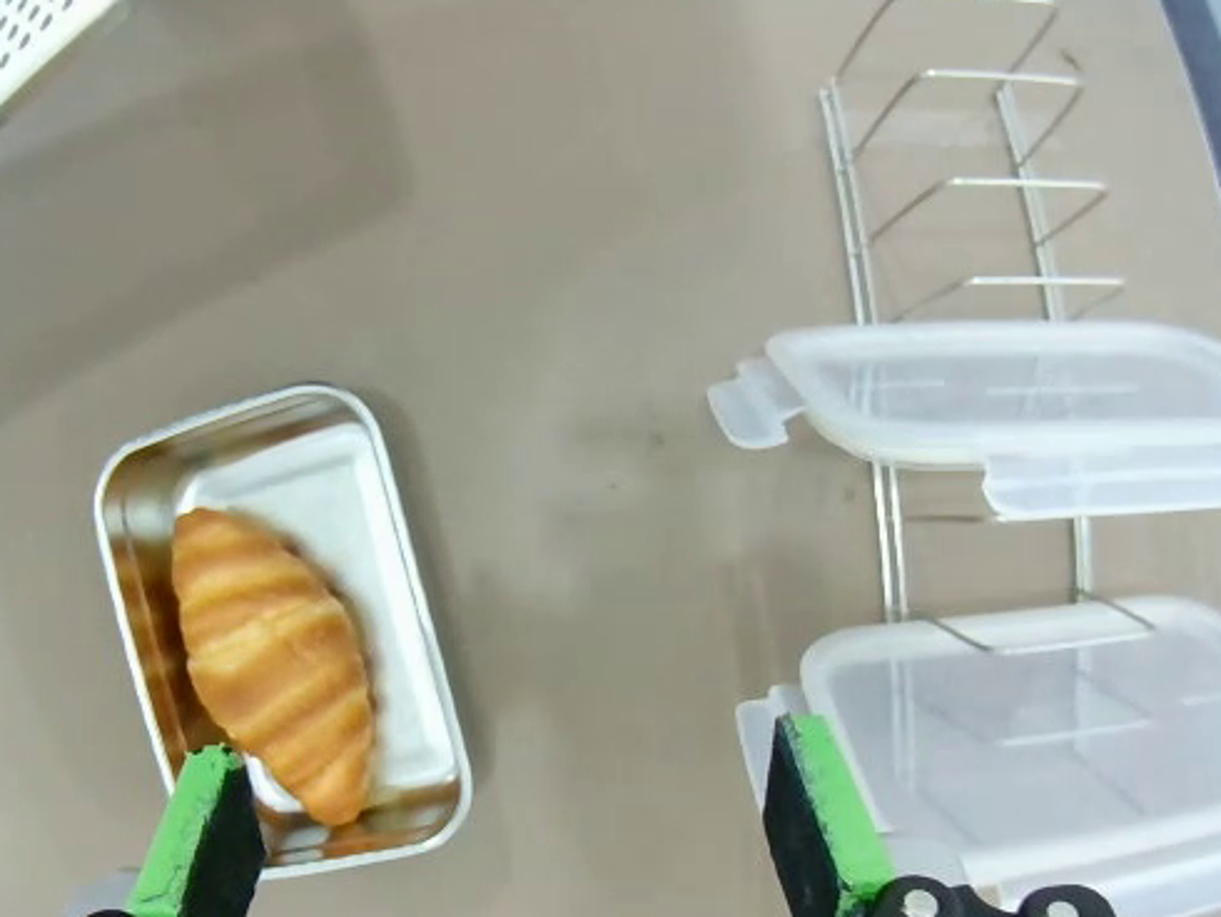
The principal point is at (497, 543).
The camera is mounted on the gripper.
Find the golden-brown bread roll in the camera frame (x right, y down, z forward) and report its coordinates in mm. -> (-85, 48, 347)
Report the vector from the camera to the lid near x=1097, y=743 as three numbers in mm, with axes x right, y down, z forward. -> (198, 64, 246)
